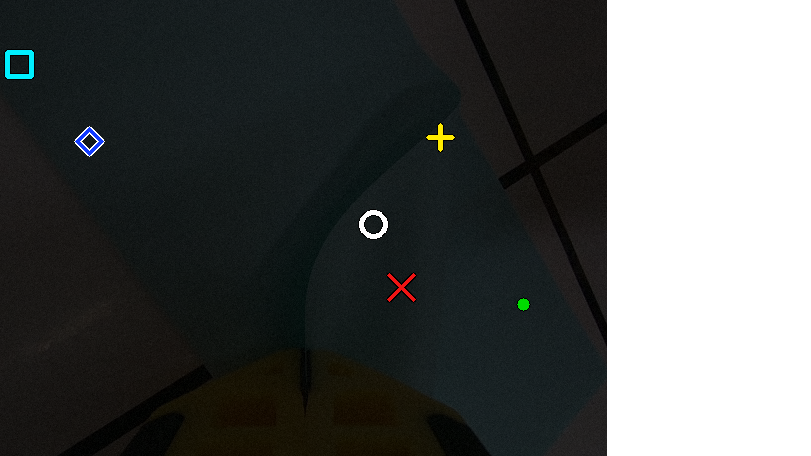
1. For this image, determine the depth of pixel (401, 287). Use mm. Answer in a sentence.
I'd estimate 103 mm.
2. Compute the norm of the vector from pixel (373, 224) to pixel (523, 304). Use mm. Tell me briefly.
Straight line: 56 mm.
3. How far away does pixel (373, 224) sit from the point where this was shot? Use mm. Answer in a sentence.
I'd say 102 mm.
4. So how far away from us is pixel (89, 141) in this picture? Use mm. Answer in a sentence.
The camera is 84 mm from pixel (89, 141).
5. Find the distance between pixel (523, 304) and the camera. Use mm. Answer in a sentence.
I'd say 118 mm.
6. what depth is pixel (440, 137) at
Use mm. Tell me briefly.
Close to 111 mm.
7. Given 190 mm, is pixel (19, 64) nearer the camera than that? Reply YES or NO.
YES
